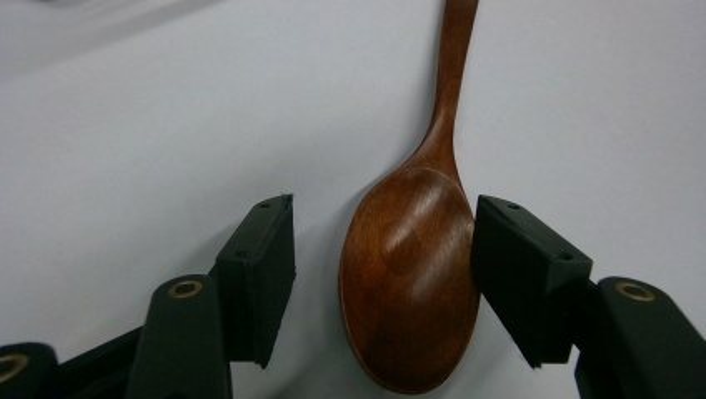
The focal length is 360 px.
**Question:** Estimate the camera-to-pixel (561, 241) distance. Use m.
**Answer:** 0.074

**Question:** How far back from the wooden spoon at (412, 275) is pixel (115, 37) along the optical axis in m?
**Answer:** 0.052

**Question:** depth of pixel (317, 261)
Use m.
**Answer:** 0.112

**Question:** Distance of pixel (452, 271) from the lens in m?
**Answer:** 0.093

